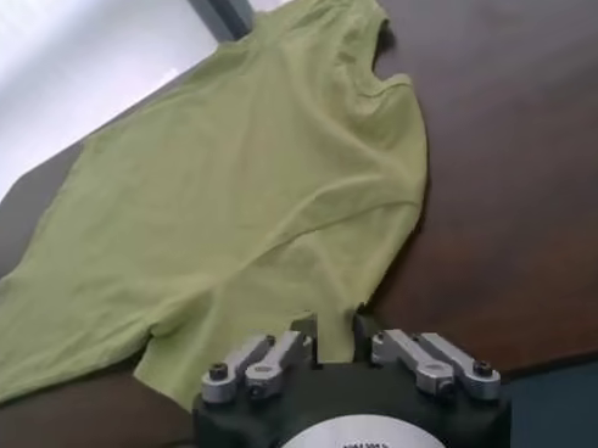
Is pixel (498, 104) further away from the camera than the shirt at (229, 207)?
No
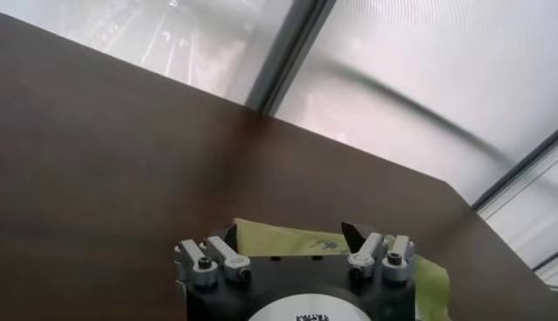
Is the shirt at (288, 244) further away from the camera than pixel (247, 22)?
No
